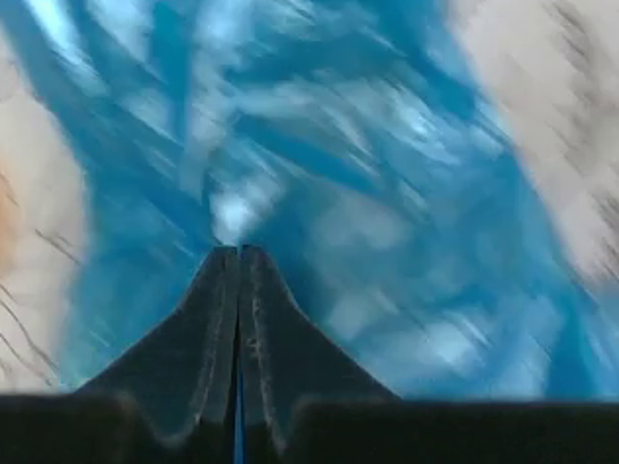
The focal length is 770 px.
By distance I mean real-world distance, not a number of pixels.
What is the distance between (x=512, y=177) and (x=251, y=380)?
0.306 feet

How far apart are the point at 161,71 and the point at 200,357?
8.7 cm

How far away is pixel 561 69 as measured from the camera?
6.33 inches

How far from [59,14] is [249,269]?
0.246 feet

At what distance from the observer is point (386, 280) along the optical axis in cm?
16.3

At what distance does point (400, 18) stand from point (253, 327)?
8.4 centimetres

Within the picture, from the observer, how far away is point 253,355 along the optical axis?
0.095m

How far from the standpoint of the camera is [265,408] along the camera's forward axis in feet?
0.252

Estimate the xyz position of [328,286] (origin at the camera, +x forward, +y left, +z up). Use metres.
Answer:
(0.163, -0.004, -0.011)

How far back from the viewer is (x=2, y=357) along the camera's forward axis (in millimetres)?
166

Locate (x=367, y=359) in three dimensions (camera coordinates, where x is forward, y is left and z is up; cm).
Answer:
(16.3, -1.2, -2.6)

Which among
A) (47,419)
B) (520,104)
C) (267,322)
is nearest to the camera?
(47,419)

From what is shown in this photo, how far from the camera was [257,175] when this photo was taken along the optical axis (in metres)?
0.163

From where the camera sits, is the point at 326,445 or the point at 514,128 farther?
the point at 514,128

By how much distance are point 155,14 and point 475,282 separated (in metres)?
0.088

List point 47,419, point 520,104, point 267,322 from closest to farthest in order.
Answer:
point 47,419
point 267,322
point 520,104

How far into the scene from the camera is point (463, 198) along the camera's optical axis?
0.531 ft

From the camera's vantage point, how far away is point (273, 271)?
134mm

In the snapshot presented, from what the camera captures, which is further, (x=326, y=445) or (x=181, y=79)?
(x=181, y=79)

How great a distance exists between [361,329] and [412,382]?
0.58 inches

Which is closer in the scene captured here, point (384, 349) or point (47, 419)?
point (47, 419)

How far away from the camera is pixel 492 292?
0.533 feet

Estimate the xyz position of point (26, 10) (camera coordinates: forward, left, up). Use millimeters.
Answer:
(162, 62, 49)
